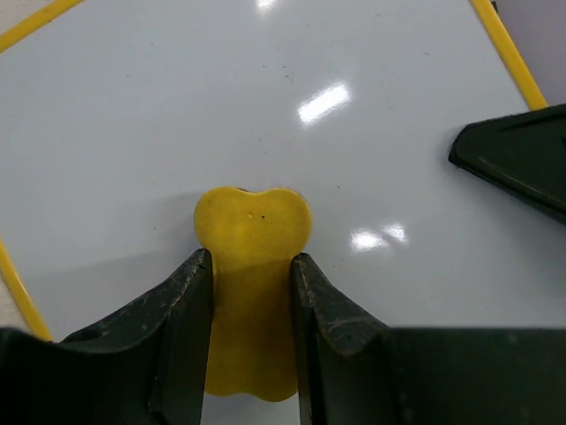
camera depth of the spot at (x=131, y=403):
0.064 m
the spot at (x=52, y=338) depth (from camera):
0.166 m
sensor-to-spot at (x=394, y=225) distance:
0.155 m
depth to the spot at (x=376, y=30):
0.153 m
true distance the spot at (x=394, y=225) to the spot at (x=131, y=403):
0.116 m
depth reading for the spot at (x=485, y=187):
0.153 m
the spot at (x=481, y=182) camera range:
0.153 m
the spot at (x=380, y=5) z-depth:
0.153 m
